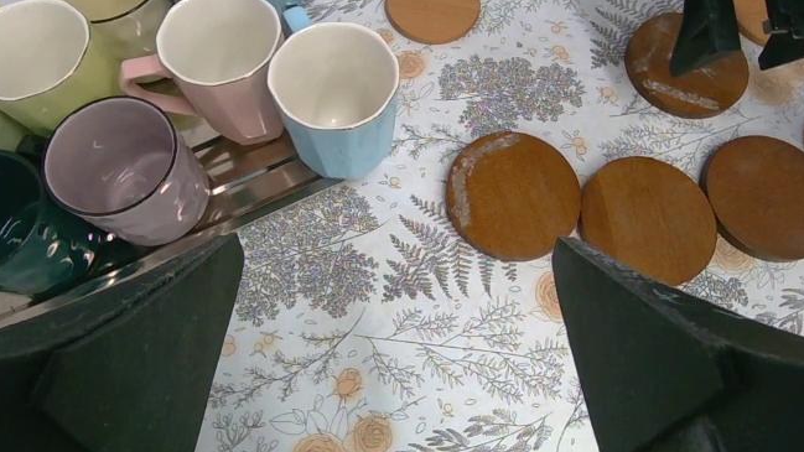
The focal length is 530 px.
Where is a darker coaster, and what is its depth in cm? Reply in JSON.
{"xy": [698, 94], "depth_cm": 46.9}
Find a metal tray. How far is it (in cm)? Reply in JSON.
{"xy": [260, 176], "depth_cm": 44.0}
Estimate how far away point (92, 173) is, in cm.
38.4
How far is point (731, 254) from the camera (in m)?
0.426
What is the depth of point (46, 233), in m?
0.351
